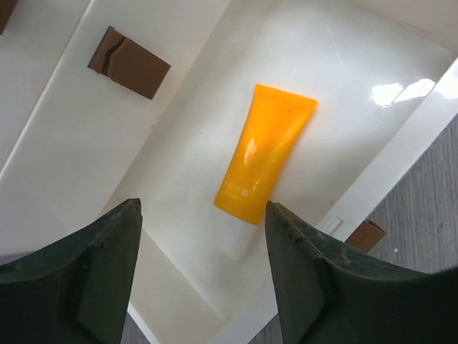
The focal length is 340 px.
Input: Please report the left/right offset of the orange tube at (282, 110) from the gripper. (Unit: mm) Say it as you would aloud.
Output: right by fifty-two millimetres
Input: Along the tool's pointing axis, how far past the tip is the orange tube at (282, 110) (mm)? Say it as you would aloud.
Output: ninety-one millimetres
